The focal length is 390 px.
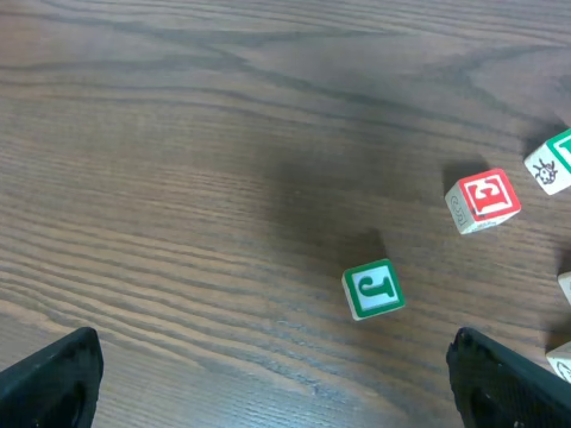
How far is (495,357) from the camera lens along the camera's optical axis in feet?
0.253

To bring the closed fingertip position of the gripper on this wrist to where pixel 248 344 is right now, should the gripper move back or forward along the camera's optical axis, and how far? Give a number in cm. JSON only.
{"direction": "forward", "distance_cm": 16.7}

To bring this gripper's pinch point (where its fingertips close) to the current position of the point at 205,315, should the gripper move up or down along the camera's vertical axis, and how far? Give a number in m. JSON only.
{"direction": "down", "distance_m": 0.038}

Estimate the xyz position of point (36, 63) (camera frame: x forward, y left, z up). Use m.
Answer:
(0.357, 0.238, 0.144)

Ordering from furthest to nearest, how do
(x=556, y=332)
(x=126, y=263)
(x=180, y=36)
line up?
(x=180, y=36), (x=126, y=263), (x=556, y=332)

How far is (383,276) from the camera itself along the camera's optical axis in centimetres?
23.7

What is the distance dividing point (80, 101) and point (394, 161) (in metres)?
0.276

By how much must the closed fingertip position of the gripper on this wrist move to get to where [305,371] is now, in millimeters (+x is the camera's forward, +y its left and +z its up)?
(158, -17, -69)

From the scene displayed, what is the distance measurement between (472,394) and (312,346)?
182mm

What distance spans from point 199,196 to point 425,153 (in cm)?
17.4

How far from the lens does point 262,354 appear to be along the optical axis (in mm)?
259

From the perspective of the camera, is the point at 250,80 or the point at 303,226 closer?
the point at 303,226

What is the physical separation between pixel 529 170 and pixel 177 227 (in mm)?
258

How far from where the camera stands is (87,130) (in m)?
0.328

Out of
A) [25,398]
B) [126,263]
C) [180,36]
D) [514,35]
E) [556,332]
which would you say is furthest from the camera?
[180,36]

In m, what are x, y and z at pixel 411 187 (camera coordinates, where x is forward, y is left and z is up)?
(0.284, -0.091, 0.019)

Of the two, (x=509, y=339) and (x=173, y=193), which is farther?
(x=173, y=193)

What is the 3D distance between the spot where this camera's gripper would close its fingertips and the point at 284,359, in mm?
173

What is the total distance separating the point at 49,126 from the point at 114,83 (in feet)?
0.227

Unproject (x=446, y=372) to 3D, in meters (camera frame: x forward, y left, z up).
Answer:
(0.245, -0.101, -0.100)

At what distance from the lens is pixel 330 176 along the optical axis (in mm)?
292

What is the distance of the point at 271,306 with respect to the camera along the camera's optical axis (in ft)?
0.878

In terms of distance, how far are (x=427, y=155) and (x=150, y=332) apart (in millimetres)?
239

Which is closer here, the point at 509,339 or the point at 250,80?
the point at 509,339

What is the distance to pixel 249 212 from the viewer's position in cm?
29.0

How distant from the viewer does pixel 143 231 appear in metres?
0.294

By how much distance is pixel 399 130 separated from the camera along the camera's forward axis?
298 millimetres
